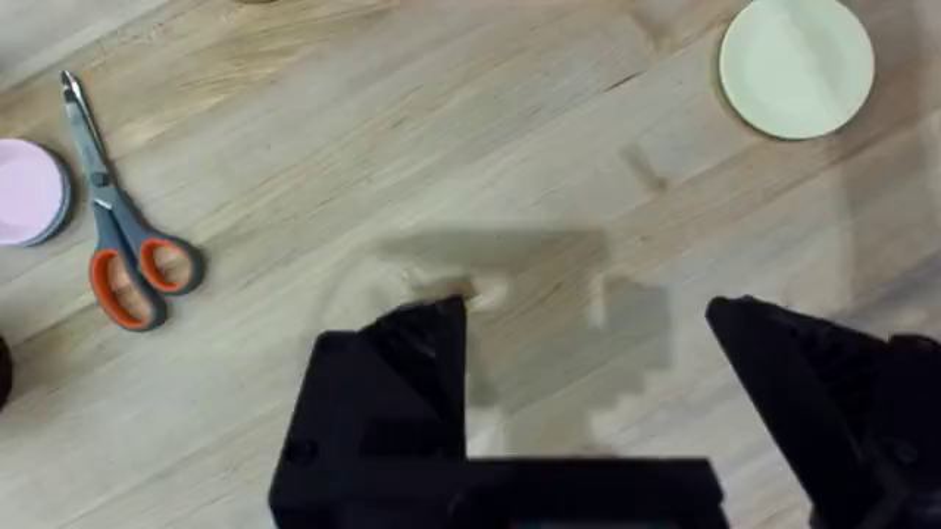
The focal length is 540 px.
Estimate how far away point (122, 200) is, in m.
0.408
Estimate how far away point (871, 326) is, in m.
0.401
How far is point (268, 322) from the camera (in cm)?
40.9
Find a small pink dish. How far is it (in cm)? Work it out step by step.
Location: (34, 181)
Edges: (35, 146), (35, 243)
Size in the image = 243 - 146 = 97 px
Physical size ≈ 7.3 cm
Depth = focal length · physical size / size in the image = 540 · 7.3 / 97 = 40.6 cm
